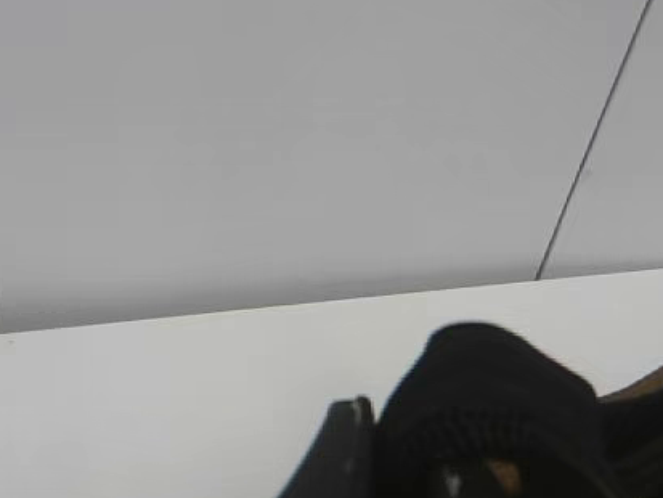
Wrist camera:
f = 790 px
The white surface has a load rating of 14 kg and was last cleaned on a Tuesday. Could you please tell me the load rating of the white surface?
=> 14 kg
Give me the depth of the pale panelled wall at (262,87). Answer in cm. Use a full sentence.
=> The depth of the pale panelled wall at (262,87) is 44 cm.
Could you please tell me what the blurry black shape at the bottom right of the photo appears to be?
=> It appears to be part of the gripper, close to the camera.
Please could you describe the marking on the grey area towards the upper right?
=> A thin, dark, slanted line
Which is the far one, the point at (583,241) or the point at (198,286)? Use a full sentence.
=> Checking the point at (583,241) against the point at (198,286), the farther from the camera turns out to be the point at (583,241).
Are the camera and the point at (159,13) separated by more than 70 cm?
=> Nope
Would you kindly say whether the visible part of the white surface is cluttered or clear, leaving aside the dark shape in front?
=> Clear
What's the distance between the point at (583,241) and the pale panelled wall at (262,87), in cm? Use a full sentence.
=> The straight-line distance between the point at (583,241) and the pale panelled wall at (262,87) is 29 cm.
